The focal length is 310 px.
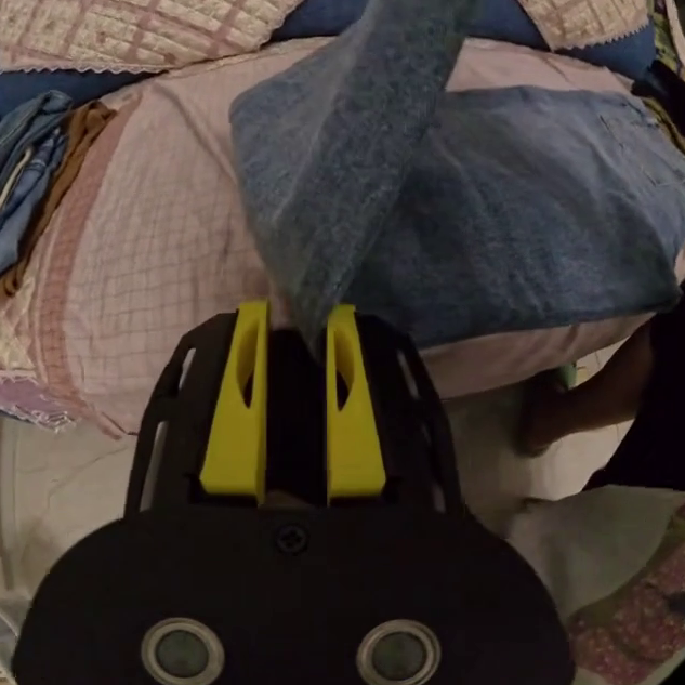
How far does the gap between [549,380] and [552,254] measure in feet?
3.18

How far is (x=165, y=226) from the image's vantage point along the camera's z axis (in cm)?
39.6

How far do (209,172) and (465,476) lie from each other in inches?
50.46

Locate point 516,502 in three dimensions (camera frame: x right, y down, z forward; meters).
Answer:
(0.726, 0.661, 1.069)

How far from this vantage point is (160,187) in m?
0.43

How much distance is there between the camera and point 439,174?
1.253 feet

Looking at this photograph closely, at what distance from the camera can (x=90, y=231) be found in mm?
400

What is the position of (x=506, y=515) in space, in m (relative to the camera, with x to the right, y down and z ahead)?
(0.682, 0.706, 1.054)

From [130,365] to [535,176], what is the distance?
68.2 cm

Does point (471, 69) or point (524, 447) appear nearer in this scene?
point (471, 69)

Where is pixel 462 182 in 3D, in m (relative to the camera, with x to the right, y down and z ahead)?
(0.178, -0.219, 0.381)

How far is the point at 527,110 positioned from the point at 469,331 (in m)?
0.56

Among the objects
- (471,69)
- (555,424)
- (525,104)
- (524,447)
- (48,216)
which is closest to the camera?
(48,216)

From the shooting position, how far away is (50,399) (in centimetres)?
40.8

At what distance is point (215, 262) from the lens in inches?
14.68

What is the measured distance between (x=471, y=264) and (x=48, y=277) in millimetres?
701

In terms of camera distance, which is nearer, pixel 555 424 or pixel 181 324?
pixel 181 324

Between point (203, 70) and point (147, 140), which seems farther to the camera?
point (203, 70)

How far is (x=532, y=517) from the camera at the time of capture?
104.1cm

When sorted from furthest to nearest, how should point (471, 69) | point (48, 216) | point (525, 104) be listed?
point (471, 69)
point (525, 104)
point (48, 216)

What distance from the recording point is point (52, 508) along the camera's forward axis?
898 mm

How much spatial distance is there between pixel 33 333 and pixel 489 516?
1.51 meters

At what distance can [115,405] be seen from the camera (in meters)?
0.39
